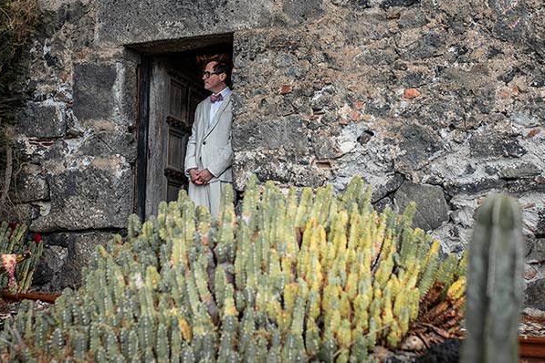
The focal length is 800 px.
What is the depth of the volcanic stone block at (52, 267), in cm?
527.0
